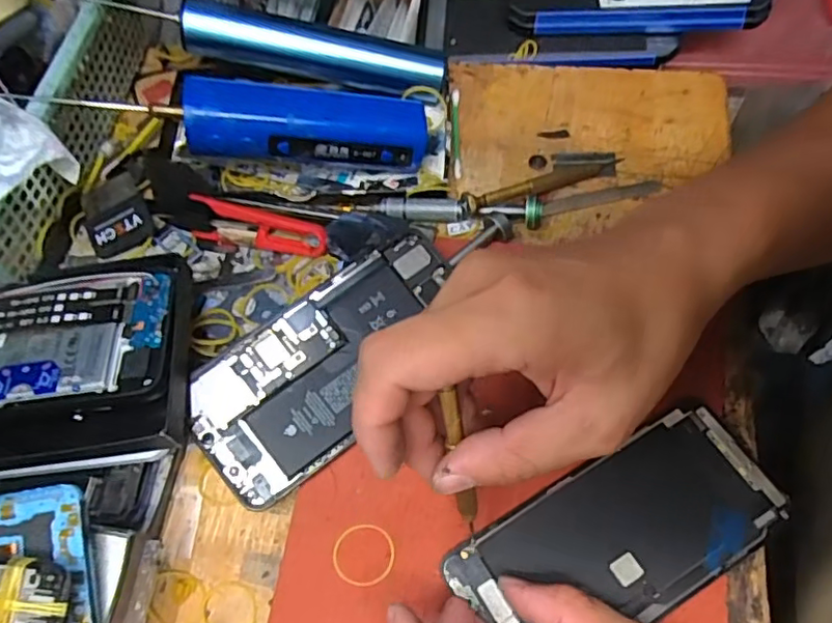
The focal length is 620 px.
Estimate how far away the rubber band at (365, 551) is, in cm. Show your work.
Edge pixels: (363, 523), (363, 588)
True span ~ 3.1 cm
Span in the image = 588 - 523 = 65 px
Depth = focal length * true span / span in the image = 620 * 3.1 / 65 = 29.6 cm
